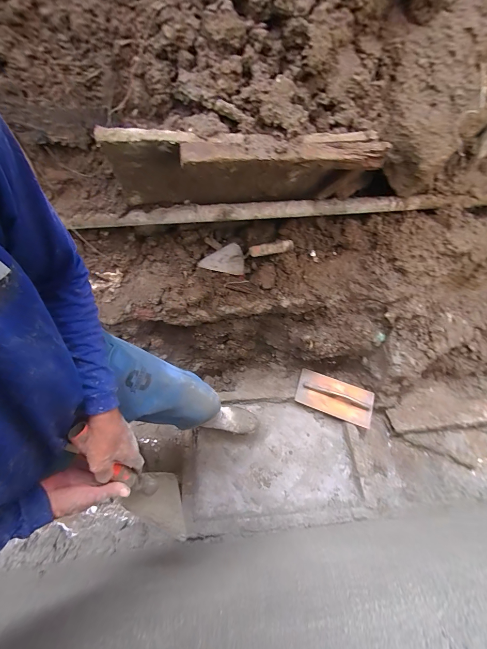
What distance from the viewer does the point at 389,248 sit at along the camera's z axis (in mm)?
957

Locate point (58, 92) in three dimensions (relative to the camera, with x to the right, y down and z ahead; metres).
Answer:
(-0.455, -0.570, 0.697)

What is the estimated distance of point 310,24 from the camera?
1.583 ft

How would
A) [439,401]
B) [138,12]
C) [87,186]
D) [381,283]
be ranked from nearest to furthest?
[138,12] < [87,186] < [381,283] < [439,401]

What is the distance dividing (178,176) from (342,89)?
1.309 ft

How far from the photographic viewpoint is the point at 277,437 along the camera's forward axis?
122.3 cm

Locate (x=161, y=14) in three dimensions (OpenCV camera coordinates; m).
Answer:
(-0.152, -0.578, 0.528)

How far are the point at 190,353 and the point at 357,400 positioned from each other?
734 mm

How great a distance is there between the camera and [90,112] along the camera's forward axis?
702mm

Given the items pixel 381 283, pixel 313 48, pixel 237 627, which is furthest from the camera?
pixel 381 283

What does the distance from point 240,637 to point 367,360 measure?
107.2cm

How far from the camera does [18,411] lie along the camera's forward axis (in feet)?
0.988

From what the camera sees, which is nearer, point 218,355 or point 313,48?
point 313,48

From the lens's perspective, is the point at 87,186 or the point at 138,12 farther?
the point at 87,186

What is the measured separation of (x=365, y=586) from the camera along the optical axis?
46.6 cm

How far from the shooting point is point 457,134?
25.99 inches

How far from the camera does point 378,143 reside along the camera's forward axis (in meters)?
0.603

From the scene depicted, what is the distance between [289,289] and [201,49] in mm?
663

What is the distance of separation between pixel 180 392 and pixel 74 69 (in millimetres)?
798

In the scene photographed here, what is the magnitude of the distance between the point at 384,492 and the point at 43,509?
1.205 metres

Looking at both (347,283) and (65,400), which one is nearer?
(65,400)

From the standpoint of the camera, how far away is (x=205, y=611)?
456mm

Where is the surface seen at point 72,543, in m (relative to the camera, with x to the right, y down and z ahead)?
(-0.610, 0.781, 1.036)
